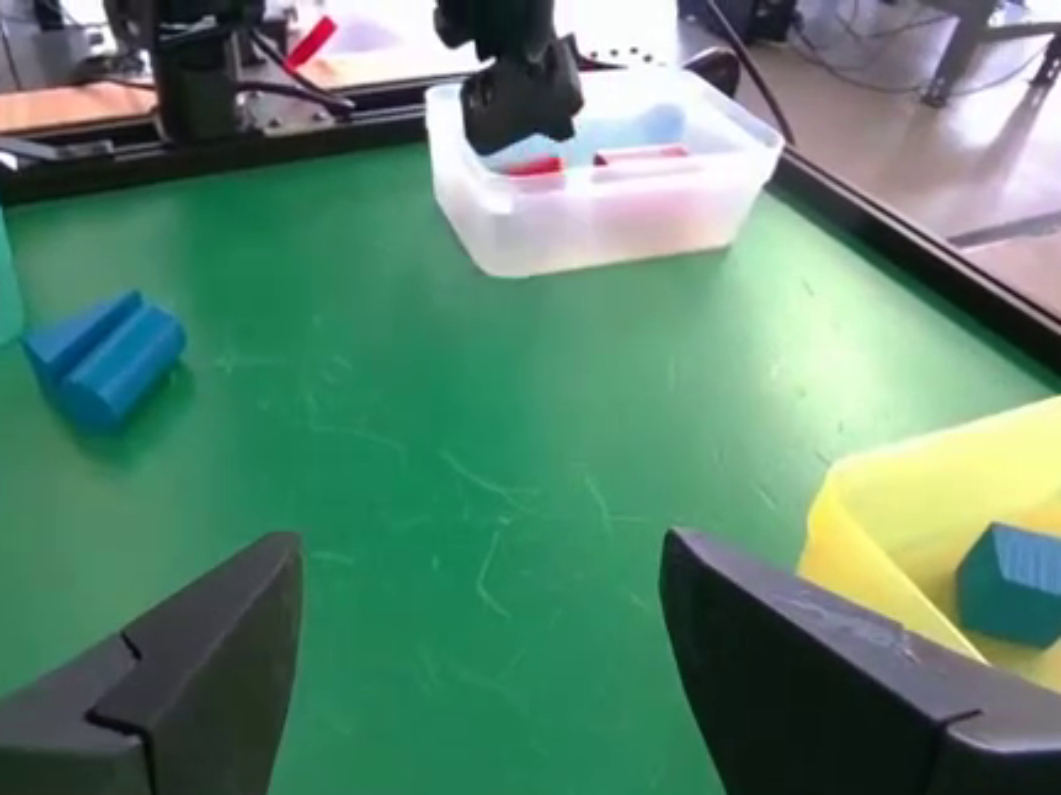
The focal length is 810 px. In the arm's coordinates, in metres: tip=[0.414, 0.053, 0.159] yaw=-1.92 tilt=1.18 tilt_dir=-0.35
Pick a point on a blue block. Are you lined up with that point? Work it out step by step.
Blue block: pixel (1025, 589)
Spot straight below the gripper: below the image
Offset right in the image ≈ 0.196 m
Offset up in the image ≈ 0.098 m
Image right, in the arm's axes = (cos(yaw), sin(yaw)) = (cos(-1.92), sin(-1.92)) = (-0.342, -0.940)
Image up, in the arm's axes = (-sin(yaw), cos(yaw)) = (0.940, -0.342)
Move = offset right · image right + offset up · image up = 0.196 · (-0.342, -0.940) + 0.098 · (0.940, -0.342) = (0.025, -0.218) m
New position = tip + move = (0.414, 0.053) + (0.025, -0.218) = (0.439, -0.165) m
Length of the move = √(0.025² + (-0.218)²) = 0.219 m
Lined up (within 0.02 m)? 0.219 ≥ 0.02, so no
